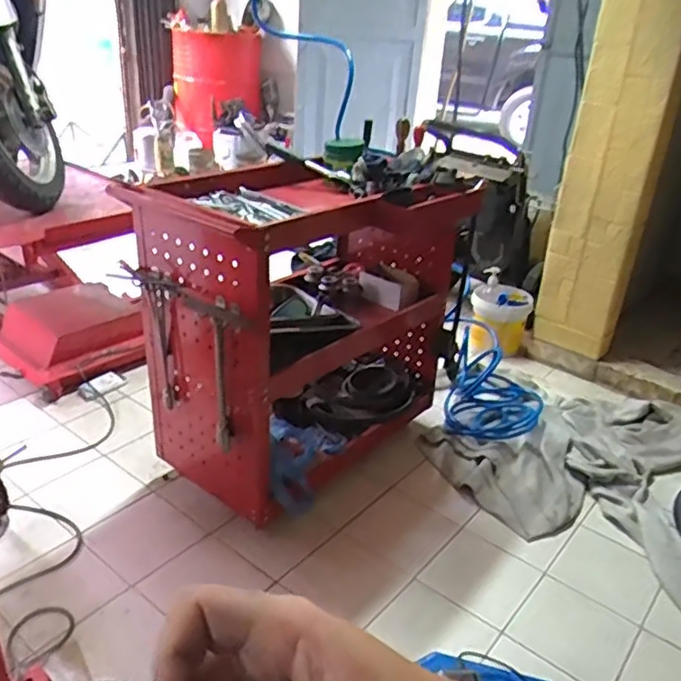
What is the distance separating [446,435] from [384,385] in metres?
0.229

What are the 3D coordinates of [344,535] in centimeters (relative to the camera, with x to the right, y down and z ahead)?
(0.9, 43.4, 143.1)

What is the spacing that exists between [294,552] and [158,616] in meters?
0.307

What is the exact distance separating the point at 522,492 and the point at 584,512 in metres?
0.157

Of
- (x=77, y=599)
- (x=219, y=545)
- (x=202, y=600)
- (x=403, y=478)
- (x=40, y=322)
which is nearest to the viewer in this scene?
(x=202, y=600)

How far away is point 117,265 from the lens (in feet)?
8.074

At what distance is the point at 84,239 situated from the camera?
68.60 inches

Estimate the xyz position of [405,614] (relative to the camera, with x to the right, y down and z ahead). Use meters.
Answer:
(0.138, 0.578, 1.357)

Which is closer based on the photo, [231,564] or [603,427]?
[231,564]

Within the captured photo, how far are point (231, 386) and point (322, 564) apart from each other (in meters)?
0.456

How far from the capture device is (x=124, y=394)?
199.2 cm

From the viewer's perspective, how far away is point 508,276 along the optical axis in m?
2.616

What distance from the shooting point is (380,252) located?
5.936 ft

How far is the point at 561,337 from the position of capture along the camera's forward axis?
2.305 metres

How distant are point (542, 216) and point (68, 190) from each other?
1637 mm

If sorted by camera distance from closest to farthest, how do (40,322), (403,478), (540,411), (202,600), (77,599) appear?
(202,600) < (77,599) < (403,478) < (540,411) < (40,322)

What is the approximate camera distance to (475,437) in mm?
1864

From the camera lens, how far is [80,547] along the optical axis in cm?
139.9

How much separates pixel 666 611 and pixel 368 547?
62.9 centimetres

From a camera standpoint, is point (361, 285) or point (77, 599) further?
point (361, 285)

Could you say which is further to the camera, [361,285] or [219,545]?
[361,285]

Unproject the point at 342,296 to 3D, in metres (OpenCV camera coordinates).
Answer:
(0.006, -0.118, 1.741)

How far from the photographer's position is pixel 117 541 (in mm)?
1422
